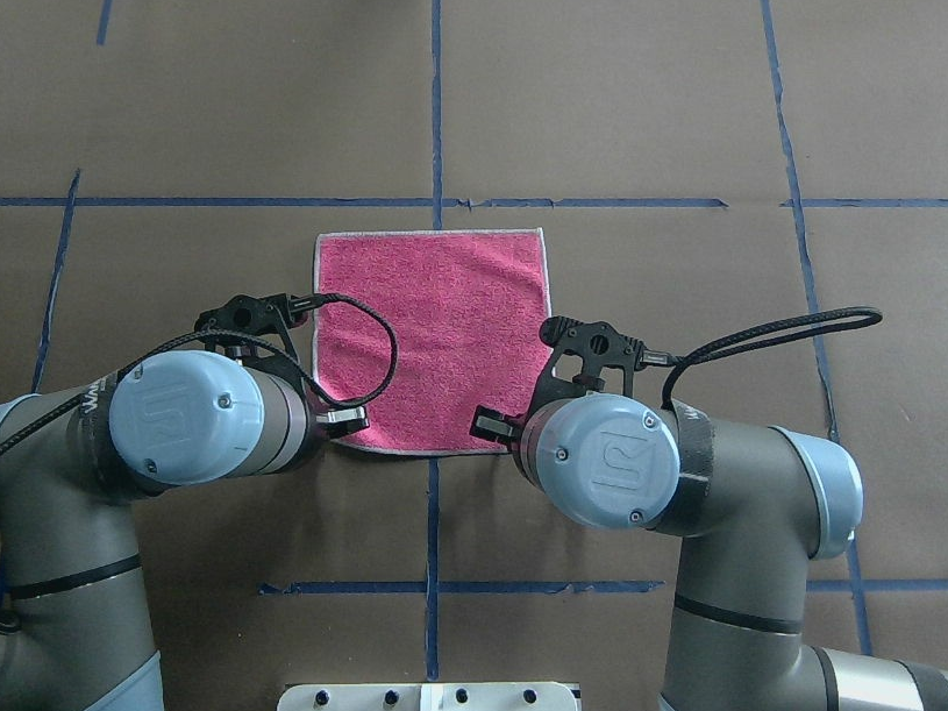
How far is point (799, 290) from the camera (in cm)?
86.3
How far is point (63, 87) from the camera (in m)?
0.94
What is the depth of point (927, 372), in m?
0.83
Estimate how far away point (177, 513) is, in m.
0.78
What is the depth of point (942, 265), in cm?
87.4
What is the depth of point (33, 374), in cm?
82.5
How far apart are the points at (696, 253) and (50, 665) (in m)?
0.69
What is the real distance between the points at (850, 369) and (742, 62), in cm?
38.7
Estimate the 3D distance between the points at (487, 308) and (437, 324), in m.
0.06
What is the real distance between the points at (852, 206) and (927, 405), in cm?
22.7
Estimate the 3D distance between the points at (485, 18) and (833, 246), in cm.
48.0
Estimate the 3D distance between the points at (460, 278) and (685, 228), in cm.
25.5
